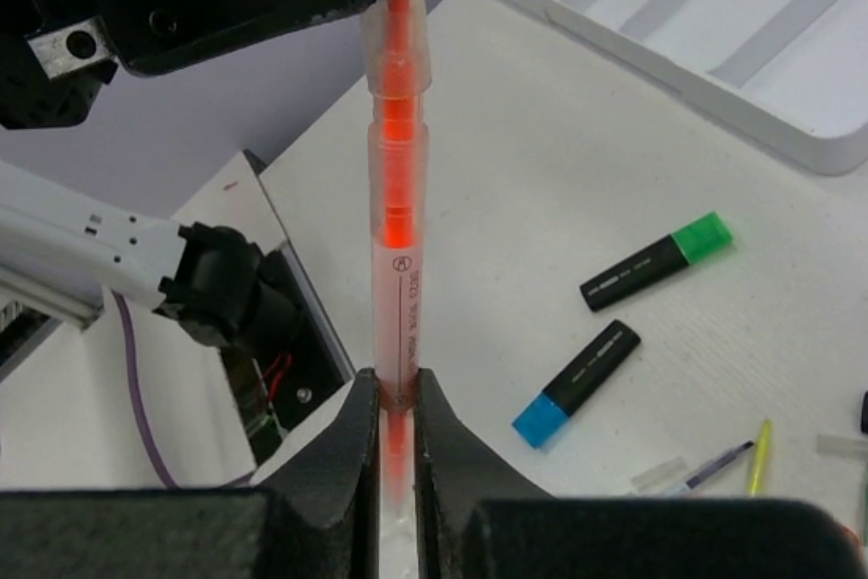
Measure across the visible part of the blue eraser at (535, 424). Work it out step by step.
True size ≈ 3.1 cm
Edges: (523, 437), (556, 404)
Size in pixels = √((556 − 523)² + (437 − 404)²) = 47 px
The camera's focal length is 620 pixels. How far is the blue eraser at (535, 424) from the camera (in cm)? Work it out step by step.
Depth = focal length × true size / size in pixels = 620 × 3.1 / 47 = 40.9 cm
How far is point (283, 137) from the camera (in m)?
0.80
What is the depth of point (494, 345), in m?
0.48
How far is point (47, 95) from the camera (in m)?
0.24
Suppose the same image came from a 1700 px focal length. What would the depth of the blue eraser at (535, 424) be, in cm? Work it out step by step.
Depth = focal length × true size / size in pixels = 1700 × 3.1 / 47 = 112.1 cm
